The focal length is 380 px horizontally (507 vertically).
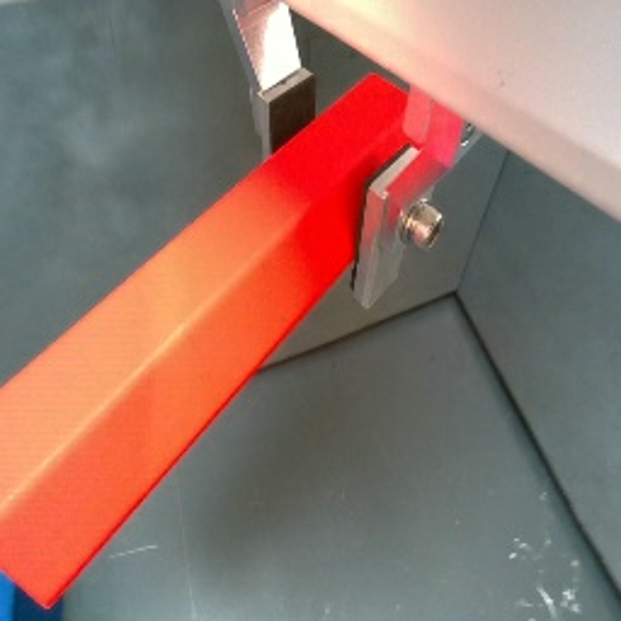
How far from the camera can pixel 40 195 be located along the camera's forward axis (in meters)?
0.23

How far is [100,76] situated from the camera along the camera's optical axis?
233mm

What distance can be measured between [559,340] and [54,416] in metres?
0.30

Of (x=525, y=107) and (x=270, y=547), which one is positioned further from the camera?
(x=270, y=547)

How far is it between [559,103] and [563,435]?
265mm

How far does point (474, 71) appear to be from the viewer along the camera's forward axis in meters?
0.06

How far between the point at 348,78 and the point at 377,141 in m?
0.17

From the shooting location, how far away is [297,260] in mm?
116

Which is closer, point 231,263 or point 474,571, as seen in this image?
point 231,263

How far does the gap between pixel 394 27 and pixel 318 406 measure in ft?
0.78

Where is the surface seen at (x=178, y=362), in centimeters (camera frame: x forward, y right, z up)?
(9.7, -3.2, -0.9)

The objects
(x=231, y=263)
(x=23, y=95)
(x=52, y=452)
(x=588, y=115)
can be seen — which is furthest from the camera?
(x=23, y=95)

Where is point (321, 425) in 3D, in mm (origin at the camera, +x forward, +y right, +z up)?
(281, 14, -62)

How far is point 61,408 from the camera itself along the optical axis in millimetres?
87

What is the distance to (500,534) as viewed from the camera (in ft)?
0.82

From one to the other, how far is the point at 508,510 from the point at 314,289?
8.57 inches

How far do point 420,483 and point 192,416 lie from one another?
20.7 cm

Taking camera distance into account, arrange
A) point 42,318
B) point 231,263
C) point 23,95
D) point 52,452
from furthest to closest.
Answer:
point 42,318, point 23,95, point 231,263, point 52,452

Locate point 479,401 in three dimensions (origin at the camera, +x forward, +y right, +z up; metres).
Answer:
(0.293, 0.136, -0.051)

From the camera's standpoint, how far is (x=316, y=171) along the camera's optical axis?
4.81 inches

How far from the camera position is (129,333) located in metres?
0.10

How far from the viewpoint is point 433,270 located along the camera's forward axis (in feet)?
1.05
